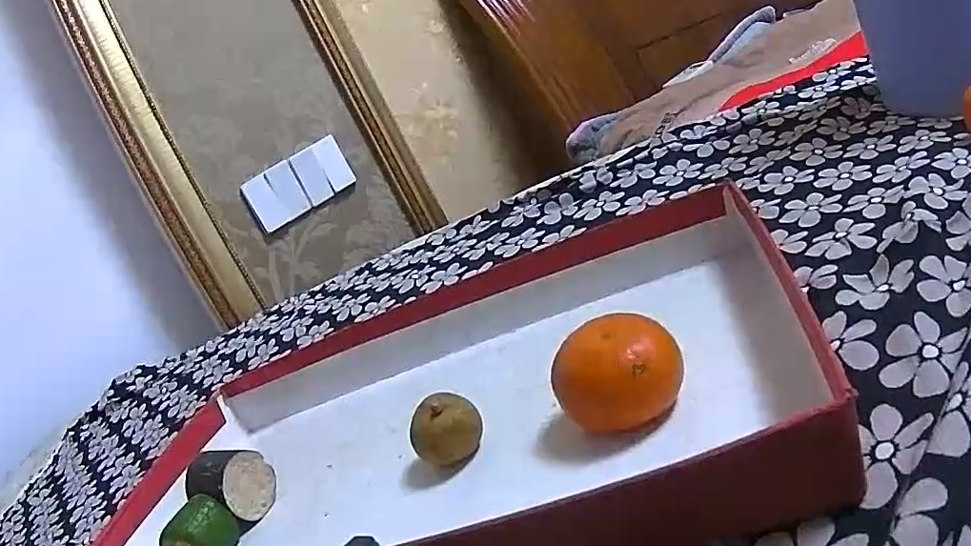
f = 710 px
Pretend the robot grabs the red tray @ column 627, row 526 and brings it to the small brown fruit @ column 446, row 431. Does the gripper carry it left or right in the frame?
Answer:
left
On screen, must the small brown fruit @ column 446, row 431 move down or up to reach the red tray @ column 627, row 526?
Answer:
down
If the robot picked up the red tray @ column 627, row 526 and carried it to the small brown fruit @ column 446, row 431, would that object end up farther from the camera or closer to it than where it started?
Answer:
farther
